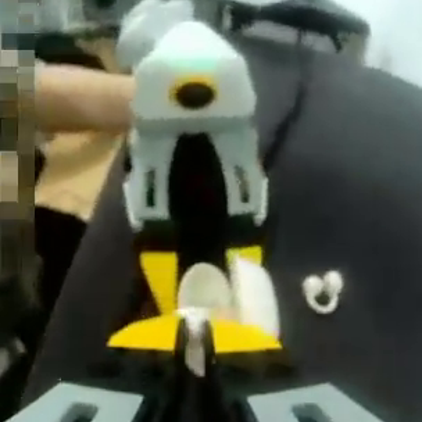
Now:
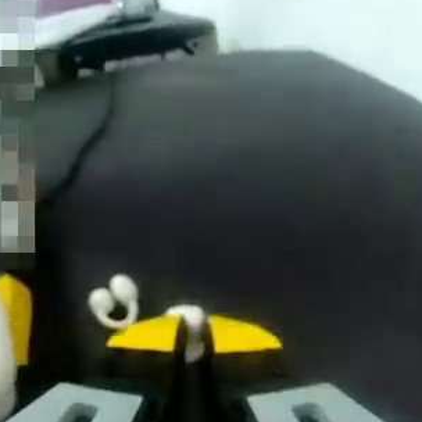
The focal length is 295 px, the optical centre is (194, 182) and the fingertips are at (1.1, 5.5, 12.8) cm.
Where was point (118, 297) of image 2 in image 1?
[328, 288]
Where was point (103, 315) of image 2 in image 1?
[311, 299]
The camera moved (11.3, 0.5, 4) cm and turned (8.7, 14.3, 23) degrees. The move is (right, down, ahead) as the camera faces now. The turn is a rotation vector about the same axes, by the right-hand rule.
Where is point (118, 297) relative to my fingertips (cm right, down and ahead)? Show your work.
In image 1: (328, 288)
Lens distortion: too large to triangulate
Estimated depth ~ 14.4 cm
Right of the camera ~ -4.0 cm
Down from the camera ~ 6.1 cm
From the fingertips = (right, down, depth) - fingertips = (-4.0, 6.1, 14.4) - (1.1, 5.5, 12.8) = (-5.1, 0.6, 1.6) cm
Between the fingers? no
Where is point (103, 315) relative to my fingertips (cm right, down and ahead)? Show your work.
In image 1: (311, 299)
Lens distortion: too large to triangulate
Estimated depth ~ 14.1 cm
Right of the camera ~ -4.9 cm
Down from the camera ~ 7.2 cm
From the fingertips = (right, down, depth) - fingertips = (-4.9, 7.2, 14.1) - (1.1, 5.5, 12.8) = (-6.0, 1.7, 1.3) cm
Between the fingers? no
